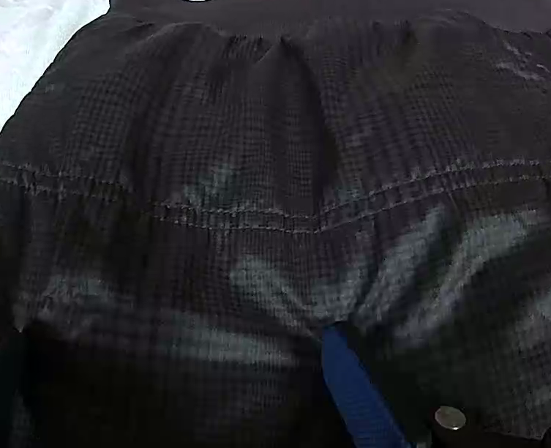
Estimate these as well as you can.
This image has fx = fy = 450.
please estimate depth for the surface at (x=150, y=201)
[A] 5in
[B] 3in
A

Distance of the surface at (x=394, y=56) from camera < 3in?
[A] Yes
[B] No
B

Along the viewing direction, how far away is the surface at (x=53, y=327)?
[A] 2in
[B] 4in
B

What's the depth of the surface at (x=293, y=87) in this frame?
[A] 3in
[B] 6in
B

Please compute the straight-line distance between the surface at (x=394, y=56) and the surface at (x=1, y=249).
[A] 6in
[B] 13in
A

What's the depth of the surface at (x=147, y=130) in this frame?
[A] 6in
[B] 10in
A

